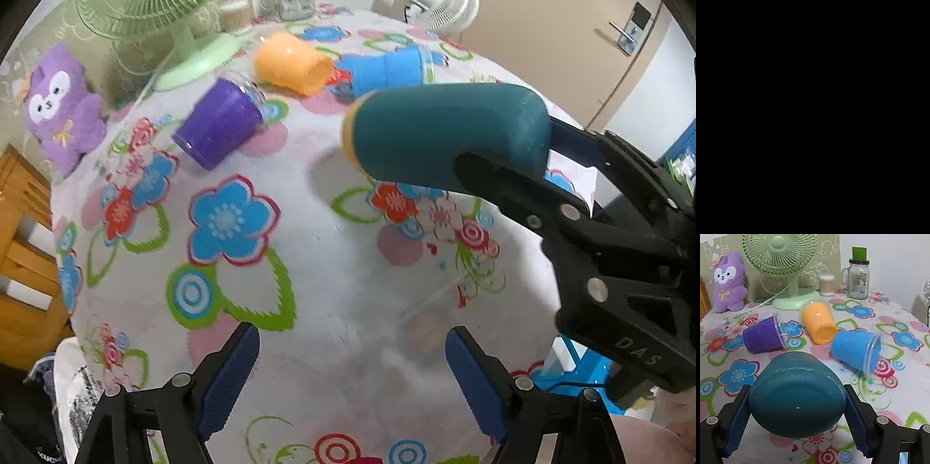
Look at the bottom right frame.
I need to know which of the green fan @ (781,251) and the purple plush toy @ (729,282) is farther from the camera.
The purple plush toy
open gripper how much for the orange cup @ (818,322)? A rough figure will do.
About 6 centimeters
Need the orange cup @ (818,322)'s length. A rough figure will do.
About 10 centimeters
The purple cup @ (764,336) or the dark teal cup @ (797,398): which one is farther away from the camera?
The purple cup
